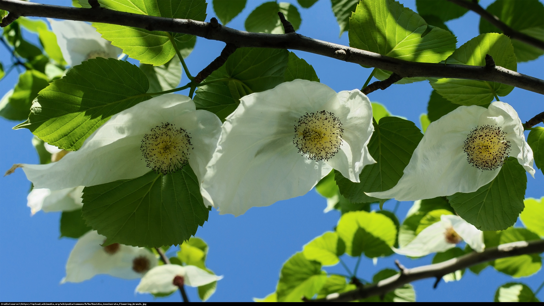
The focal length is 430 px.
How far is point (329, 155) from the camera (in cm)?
21.3
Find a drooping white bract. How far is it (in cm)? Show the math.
Pixel: (137, 146)
Edge pixels: (29, 178), (218, 119)
Span in the image = sqrt((218 - 29)^2 + (178 - 119)^2) = 198 px
True span: about 9.3 cm
Distance from the camera = focal length * true span / span in the image = 430 * 9.3 / 198 = 20.2 cm
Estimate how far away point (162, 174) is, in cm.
23.1
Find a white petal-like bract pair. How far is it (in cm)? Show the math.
Pixel: (463, 153)
Edge pixels: (371, 196), (520, 122)
Span in the image = sqrt((520 - 371)^2 + (196 - 122)^2) = 166 px
True span: about 8.3 cm
Distance from the camera = focal length * true span / span in the image = 430 * 8.3 / 166 = 21.5 cm
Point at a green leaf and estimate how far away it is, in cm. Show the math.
Pixel: (85, 101)
Edge pixels: (14, 127), (139, 70)
Span in the image = sqrt((139 - 14)^2 + (127 - 70)^2) = 137 px
True span: about 6.8 cm
Distance from the camera = focal length * true span / span in the image = 430 * 6.8 / 137 = 21.3 cm
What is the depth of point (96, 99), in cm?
21.4
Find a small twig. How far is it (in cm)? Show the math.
Pixel: (382, 84)
Edge pixels: (363, 92), (401, 76)
Span in the image = sqrt((401 - 363)^2 + (92 - 76)^2) = 41 px
True span: about 2.2 cm
Distance from the camera = focal length * true span / span in the image = 430 * 2.2 / 41 = 23.1 cm
